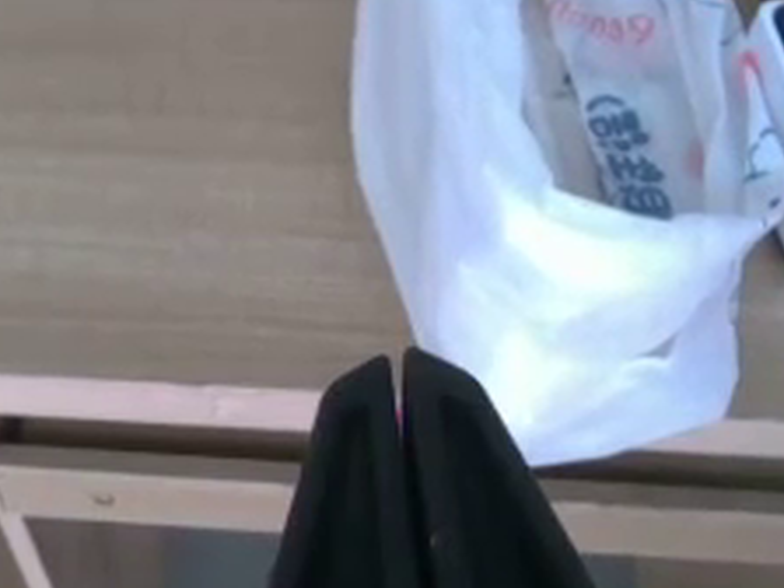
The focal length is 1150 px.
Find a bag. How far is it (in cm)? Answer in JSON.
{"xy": [530, 299], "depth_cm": 37.5}
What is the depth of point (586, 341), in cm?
39.0
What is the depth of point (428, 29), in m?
0.416
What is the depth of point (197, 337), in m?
0.482
